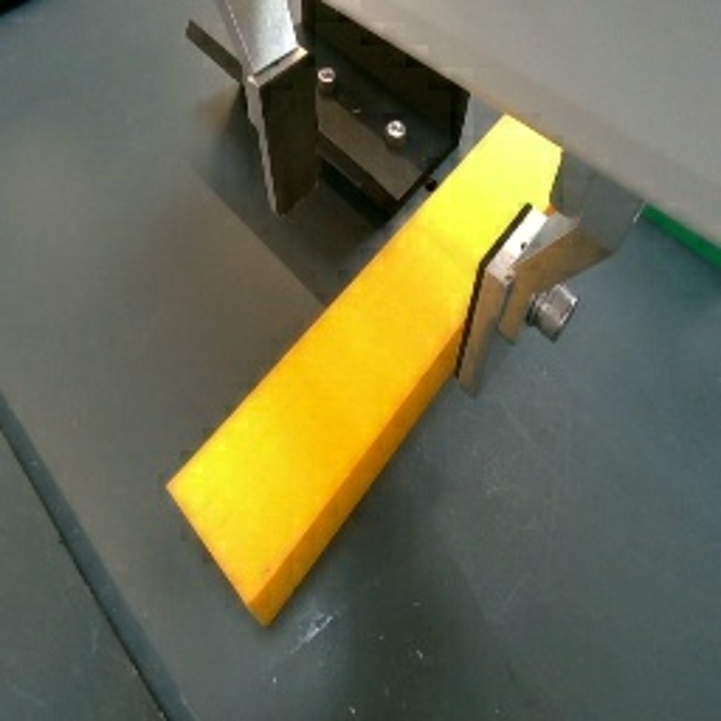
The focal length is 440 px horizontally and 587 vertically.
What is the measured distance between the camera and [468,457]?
17.5 centimetres

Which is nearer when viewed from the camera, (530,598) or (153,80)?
(530,598)

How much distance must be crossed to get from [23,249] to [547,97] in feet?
0.779

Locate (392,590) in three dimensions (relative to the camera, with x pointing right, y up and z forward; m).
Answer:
(0.014, -0.061, 0.155)

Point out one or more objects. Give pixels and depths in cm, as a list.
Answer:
- fixture (375, 128): 23.9 cm

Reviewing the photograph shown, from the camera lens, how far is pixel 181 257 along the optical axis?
0.688 feet

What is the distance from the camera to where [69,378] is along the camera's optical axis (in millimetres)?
183

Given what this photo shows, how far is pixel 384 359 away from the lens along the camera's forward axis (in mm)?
149

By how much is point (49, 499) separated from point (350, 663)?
0.395 feet

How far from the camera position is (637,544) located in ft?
0.535

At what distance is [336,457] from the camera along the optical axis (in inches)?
5.30

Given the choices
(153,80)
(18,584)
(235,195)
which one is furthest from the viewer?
(153,80)

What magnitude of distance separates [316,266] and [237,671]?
0.131 m

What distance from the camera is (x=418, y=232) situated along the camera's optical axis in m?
0.171

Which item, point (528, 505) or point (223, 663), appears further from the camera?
point (528, 505)

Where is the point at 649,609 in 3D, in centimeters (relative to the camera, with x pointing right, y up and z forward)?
(10.5, -6.7, 15.5)

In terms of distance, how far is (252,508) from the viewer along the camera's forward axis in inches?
5.03

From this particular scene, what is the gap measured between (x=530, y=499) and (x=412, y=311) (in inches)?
2.86
